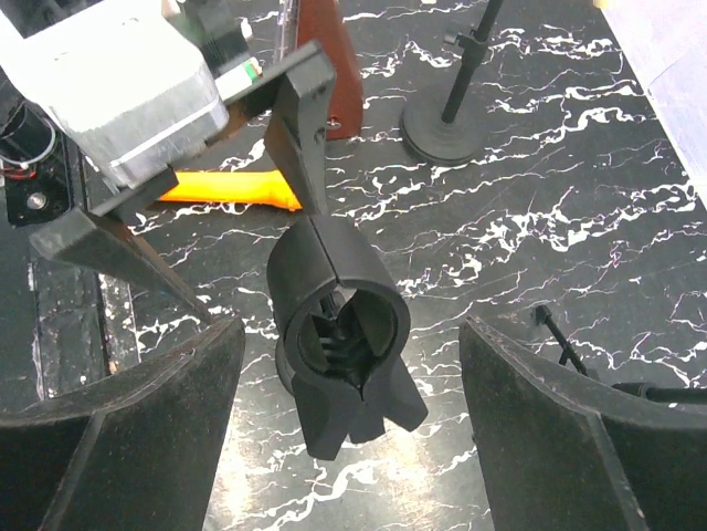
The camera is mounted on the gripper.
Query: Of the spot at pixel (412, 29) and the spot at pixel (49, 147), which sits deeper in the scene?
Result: The spot at pixel (412, 29).
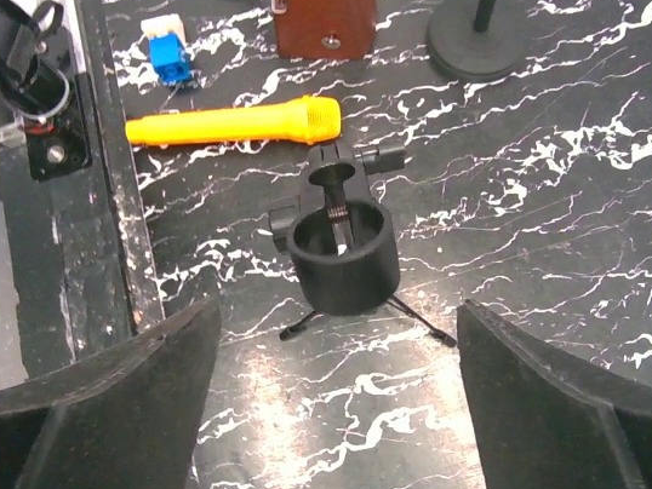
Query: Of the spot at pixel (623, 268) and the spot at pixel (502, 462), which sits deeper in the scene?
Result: The spot at pixel (623, 268).
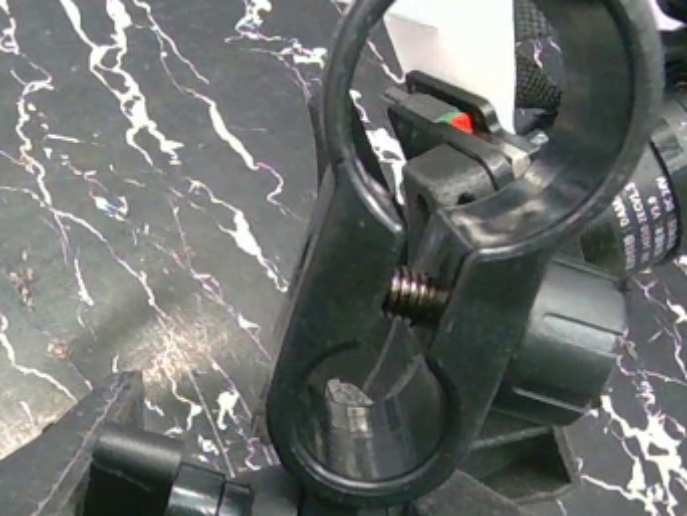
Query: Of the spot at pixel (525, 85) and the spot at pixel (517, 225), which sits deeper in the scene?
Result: The spot at pixel (525, 85).
